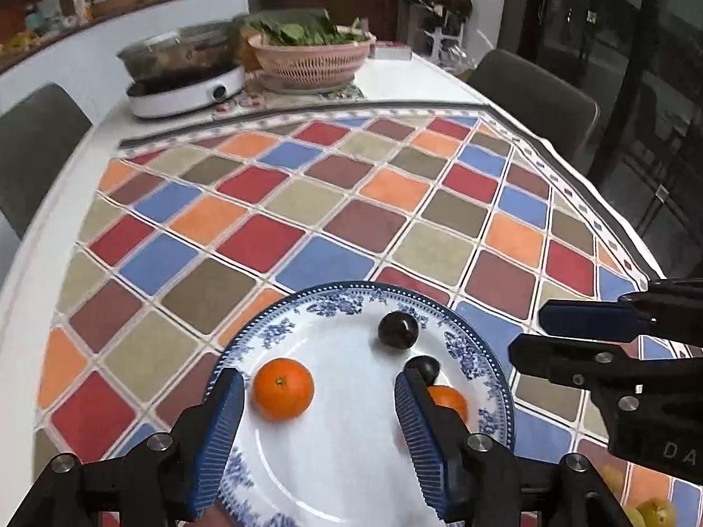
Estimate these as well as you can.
the dark plum located at (396, 329) width, estimated ... 31 mm
more remote of the blue-and-white plate located at (324, 489) and the dark plum located at (396, 329) ... The dark plum
